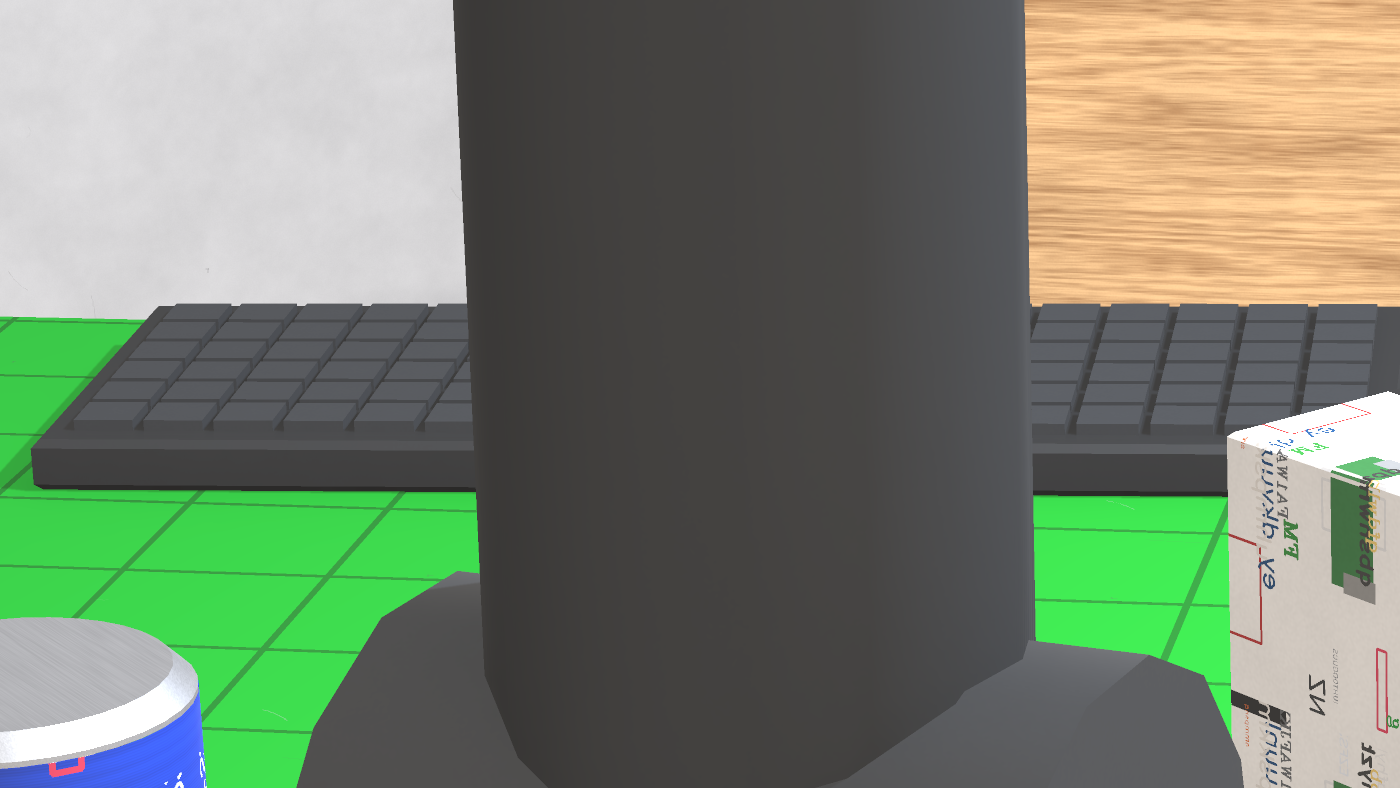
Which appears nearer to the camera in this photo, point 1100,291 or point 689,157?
point 689,157

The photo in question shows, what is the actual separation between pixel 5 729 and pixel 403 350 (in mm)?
594

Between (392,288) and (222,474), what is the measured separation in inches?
104.00

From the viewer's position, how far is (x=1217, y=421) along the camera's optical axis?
54.42 inches

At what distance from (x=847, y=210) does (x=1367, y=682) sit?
0.285 meters

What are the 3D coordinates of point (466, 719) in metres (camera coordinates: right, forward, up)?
(-0.028, 0.647, -0.039)

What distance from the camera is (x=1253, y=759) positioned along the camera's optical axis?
89.7 centimetres

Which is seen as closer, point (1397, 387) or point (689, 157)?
point (689, 157)

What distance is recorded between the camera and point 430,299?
13.330 ft

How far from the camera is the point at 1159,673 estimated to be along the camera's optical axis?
644 millimetres

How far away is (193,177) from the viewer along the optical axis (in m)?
3.935

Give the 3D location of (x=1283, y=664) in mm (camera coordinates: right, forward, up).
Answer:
(96, 885, -45)

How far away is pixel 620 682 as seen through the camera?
2.049 ft

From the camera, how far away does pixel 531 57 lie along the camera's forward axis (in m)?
0.611

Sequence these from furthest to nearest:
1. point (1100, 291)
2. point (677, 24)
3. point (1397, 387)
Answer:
point (1100, 291) > point (1397, 387) > point (677, 24)

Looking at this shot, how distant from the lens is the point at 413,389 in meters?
1.431

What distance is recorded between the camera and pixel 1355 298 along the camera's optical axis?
85.17 inches

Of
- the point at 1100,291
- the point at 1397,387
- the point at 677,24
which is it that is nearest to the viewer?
the point at 677,24

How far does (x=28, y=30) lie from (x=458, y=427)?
248.8cm

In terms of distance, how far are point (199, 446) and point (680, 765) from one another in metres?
0.792

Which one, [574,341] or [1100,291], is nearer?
[574,341]

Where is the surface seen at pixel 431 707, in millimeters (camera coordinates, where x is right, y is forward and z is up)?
(-33, 650, -38)

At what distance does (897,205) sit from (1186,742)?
8.6 cm
